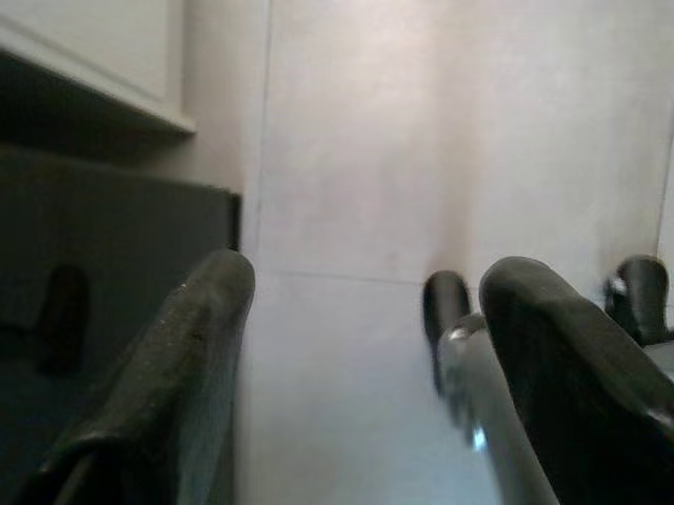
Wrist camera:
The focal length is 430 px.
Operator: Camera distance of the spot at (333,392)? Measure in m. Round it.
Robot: 0.67 m.
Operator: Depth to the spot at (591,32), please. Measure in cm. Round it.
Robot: 61 cm.
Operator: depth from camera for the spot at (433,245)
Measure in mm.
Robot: 643 mm.
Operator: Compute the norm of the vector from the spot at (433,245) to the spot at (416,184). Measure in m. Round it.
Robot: 0.09 m.
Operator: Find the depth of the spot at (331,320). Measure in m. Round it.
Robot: 0.67 m.
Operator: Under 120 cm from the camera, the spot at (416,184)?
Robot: Yes.
